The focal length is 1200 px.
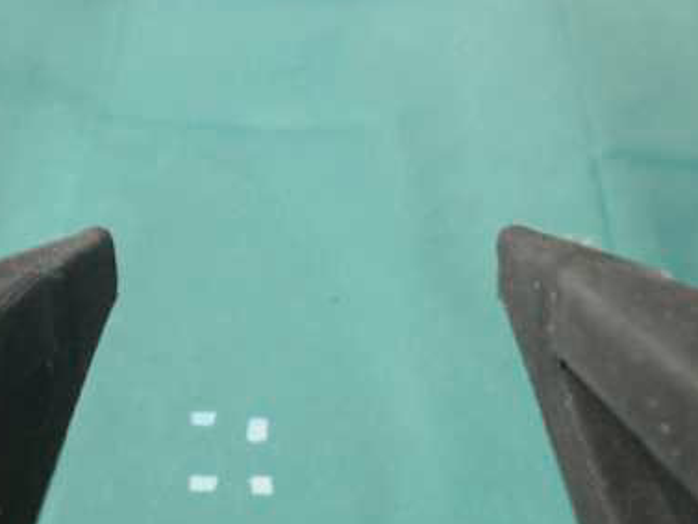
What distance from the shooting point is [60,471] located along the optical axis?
42.7 cm

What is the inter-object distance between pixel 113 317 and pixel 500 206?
181mm

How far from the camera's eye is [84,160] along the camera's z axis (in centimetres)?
53.5

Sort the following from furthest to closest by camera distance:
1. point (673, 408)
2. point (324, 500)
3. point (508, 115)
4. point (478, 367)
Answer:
point (508, 115), point (478, 367), point (324, 500), point (673, 408)

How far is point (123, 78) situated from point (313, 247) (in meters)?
0.14

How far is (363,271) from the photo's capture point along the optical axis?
0.51 metres

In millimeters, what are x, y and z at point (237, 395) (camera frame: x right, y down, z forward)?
(-42, 50, 457)

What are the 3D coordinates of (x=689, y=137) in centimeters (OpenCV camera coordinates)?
(16.7, -6.1, 59.1)

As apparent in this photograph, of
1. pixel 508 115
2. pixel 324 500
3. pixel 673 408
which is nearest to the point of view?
pixel 673 408

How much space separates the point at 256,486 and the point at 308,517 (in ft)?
0.07

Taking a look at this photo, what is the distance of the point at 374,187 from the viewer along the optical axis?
544 millimetres

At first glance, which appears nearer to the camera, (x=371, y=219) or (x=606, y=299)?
(x=606, y=299)

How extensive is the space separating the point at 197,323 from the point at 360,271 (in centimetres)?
7.4

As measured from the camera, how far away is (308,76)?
0.59 meters

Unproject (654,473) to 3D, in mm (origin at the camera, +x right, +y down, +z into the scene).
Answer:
(32, 22, 126)

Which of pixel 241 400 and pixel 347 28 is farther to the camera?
pixel 347 28

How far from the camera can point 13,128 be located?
544 millimetres

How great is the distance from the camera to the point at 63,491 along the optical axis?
42.1 cm

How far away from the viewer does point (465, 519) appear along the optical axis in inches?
17.05

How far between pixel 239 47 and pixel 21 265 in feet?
1.59

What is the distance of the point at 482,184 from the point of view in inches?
21.81

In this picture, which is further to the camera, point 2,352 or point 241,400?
point 241,400
